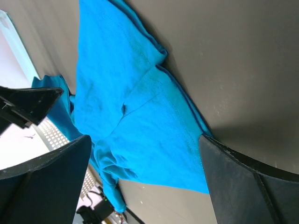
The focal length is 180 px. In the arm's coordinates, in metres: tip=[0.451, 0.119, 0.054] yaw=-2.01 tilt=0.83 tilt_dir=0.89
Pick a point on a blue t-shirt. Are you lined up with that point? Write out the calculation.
Blue t-shirt: at (122, 79)
Where the gripper would land if lowered straight down: (172, 119)
Gap right in the image ≈ -0.068 m
Gap up in the image ≈ 0.013 m
Image right, in the arm's axes = (cos(yaw), sin(yaw)) = (cos(-2.01), sin(-2.01)) = (-0.425, -0.905)
Image up, in the arm's axes = (-sin(yaw), cos(yaw)) = (0.905, -0.425)
Move = gap right * image right + gap up * image up = -0.068 * (-0.425, -0.905) + 0.013 * (0.905, -0.425) = (0.041, 0.056) m
Target = tip + move = (0.451, 0.119) + (0.041, 0.056) = (0.492, 0.175) m
Distance to move = sqrt(0.041^2 + 0.056^2) = 0.069 m
Lined up (within 0.02 m)? 0.069 >= 0.02, so no
